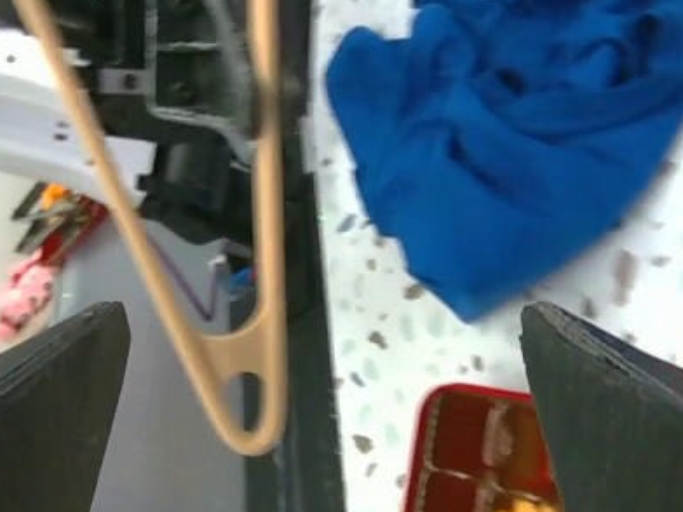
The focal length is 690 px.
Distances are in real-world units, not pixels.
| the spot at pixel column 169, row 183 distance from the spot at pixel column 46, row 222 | 59.5 centimeters. |
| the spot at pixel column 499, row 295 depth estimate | 38.6 centimeters. |
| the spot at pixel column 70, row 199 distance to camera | 94.9 centimeters. |
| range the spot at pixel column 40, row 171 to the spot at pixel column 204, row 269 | 25.3 centimeters. |
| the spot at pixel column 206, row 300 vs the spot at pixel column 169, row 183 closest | The spot at pixel column 169, row 183. |
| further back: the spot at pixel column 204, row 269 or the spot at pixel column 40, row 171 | The spot at pixel column 204, row 269. |
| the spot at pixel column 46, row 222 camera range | 101.6 centimeters. |
